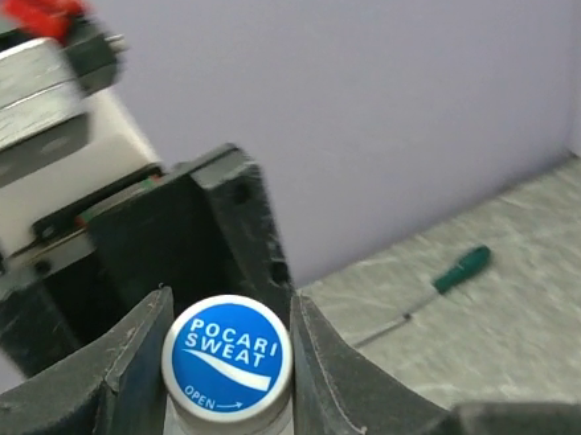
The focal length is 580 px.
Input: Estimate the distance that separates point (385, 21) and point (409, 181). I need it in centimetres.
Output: Roughly 23.0 centimetres.
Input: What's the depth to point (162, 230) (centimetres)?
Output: Depth: 19.7 centimetres.
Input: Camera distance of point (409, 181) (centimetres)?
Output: About 82.8 centimetres from the camera.
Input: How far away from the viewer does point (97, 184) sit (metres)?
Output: About 0.193 metres from the camera.
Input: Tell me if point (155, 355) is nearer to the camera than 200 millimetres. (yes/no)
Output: Yes
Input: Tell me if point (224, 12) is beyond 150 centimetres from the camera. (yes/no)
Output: No
